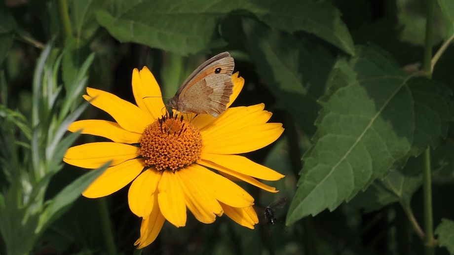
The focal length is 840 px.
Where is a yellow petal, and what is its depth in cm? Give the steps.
Pixel: (243, 165)
Opposite edges: (202, 154), (283, 176)
Size in the image = sqrt((283 - 202)^2 + (176 - 154)^2) = 84 px
Physical size ≈ 2.6 cm
Depth = focal length * physical size / size in the image = 840 * 2.6 / 84 = 26.0 cm
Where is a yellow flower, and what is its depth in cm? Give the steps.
Pixel: (176, 157)
Opposite edges: (69, 129), (283, 175)
Size in the image = sqrt((283 - 69)^2 + (175 - 129)^2) = 219 px
Physical size ≈ 7.1 cm
Depth = focal length * physical size / size in the image = 840 * 7.1 / 219 = 27.2 cm
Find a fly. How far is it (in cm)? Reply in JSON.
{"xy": [272, 209], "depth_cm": 27.1}
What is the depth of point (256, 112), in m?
0.28
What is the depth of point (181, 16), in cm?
31.4
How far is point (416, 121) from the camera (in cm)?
28.3
